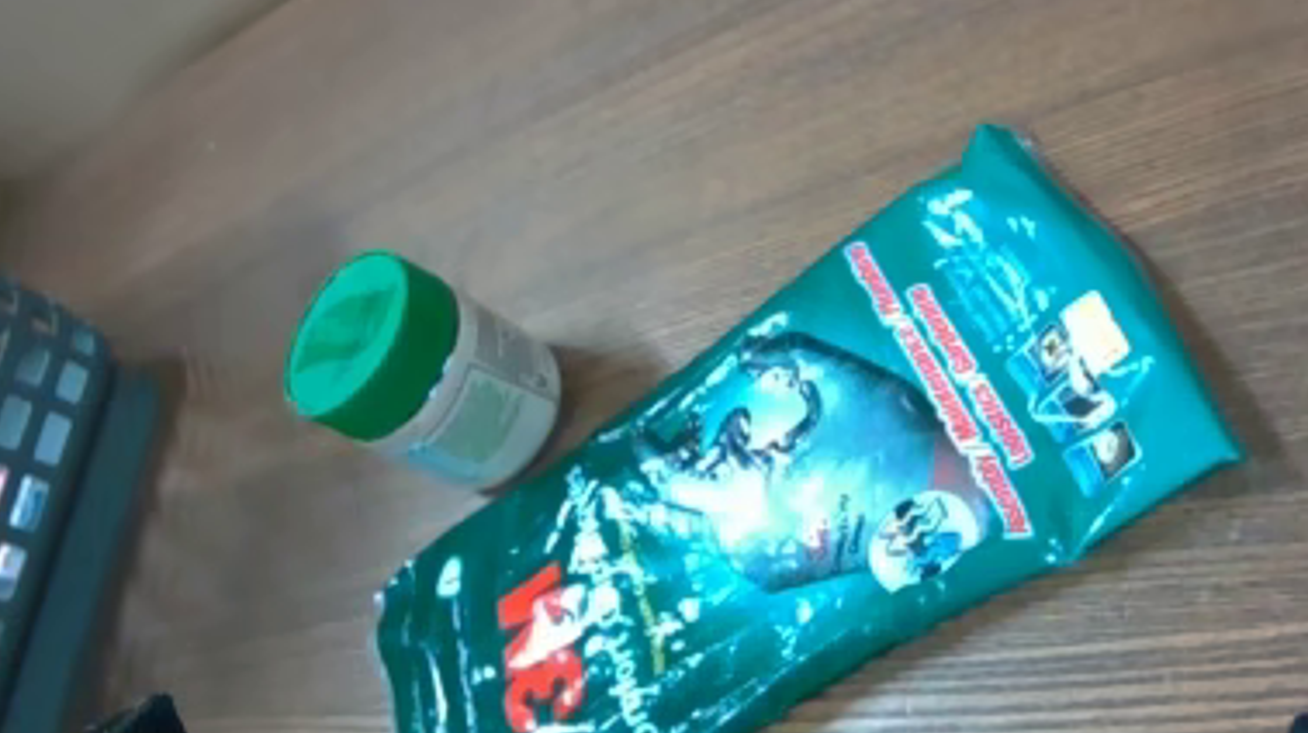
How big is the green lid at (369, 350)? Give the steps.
Real size ≈ 6.1 cm
Edges: (332, 425), (413, 265)
Apparent size = sqrt((413 - 332)^2 + (425 - 265)^2) = 179 px
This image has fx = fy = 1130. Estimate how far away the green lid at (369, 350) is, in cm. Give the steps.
Depth = focal length * real size / apparent size = 1130 * 6.1 / 179 = 38.5 cm
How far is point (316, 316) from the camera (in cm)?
41.1
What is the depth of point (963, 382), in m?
0.321
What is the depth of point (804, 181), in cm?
41.5
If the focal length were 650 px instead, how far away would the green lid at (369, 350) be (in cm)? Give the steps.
Depth = focal length * real size / apparent size = 650 * 6.1 / 179 = 22.2 cm
